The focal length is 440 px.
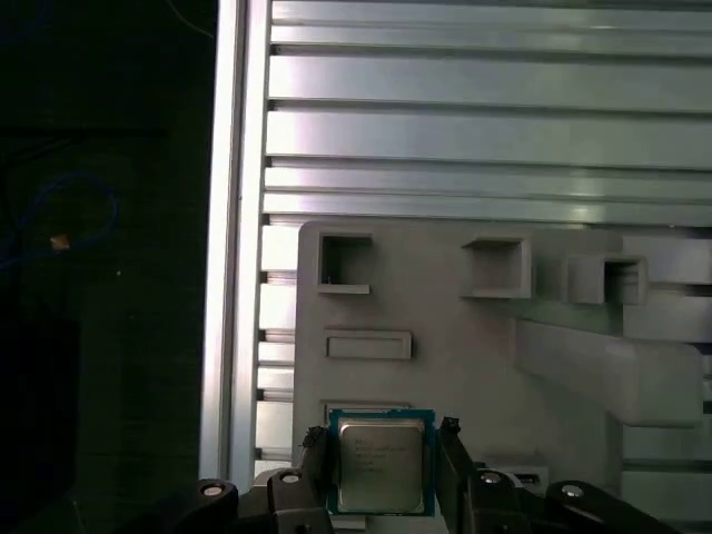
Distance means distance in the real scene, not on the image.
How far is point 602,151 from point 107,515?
1.371 metres

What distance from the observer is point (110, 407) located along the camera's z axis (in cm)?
115.0

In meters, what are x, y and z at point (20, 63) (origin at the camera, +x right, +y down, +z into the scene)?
(-0.916, -0.574, 1.197)

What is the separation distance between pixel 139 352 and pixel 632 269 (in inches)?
46.33

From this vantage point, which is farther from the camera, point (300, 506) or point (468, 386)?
point (468, 386)

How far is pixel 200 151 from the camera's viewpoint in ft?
3.852

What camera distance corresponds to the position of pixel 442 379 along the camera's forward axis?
0.292 m

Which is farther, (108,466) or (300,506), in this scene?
(108,466)

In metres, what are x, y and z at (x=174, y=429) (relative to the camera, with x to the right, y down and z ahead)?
(-0.471, 0.410, 1.145)

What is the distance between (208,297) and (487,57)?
0.257m

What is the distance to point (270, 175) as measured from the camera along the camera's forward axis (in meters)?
0.306

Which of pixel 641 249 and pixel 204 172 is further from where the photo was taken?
pixel 204 172

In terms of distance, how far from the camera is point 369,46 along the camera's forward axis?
1.014 feet

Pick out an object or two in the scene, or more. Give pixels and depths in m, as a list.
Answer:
- grey block (466,346): 0.292 m
- cpu (381,466): 0.150 m

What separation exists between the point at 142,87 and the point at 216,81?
106.4cm

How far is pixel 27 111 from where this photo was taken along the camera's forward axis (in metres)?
1.189

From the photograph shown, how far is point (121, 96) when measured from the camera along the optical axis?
1185 mm

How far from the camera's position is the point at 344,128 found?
306mm
